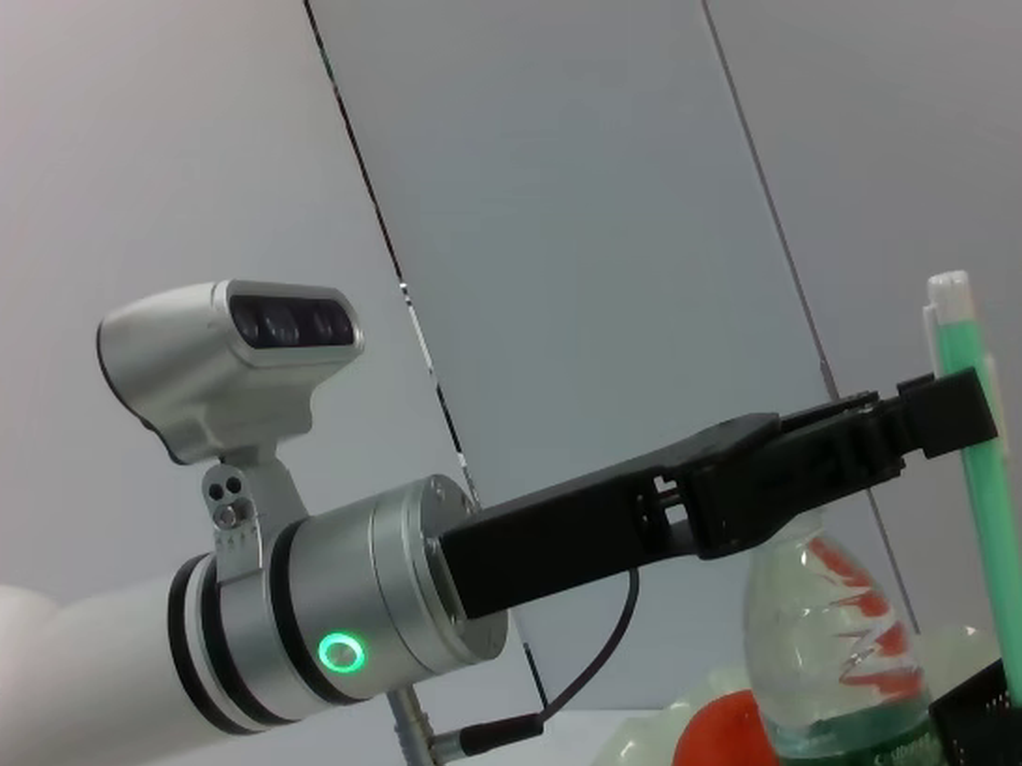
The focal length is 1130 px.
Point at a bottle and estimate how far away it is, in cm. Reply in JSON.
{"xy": [832, 667], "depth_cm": 38.5}
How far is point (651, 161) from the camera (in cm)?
72.1
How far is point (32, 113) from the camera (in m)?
0.85
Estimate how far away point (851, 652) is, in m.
0.38
